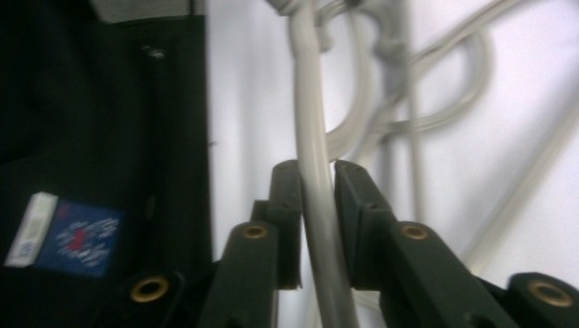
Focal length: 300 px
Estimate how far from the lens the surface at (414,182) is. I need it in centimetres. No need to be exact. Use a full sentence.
Looking through the camera, the surface at (414,182) is about 20 centimetres away.

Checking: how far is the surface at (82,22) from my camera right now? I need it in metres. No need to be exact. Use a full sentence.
The camera sees the surface at (82,22) at a depth of 0.28 metres.

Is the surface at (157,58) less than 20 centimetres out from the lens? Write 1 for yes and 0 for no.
0

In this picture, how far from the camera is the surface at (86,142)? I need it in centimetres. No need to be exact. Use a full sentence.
The surface at (86,142) appears at a camera distance of 23 centimetres.

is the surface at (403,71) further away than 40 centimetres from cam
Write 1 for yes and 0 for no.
0

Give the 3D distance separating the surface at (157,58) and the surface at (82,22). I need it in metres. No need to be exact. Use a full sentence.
The direct distance between the surface at (157,58) and the surface at (82,22) works out to 0.07 metres.

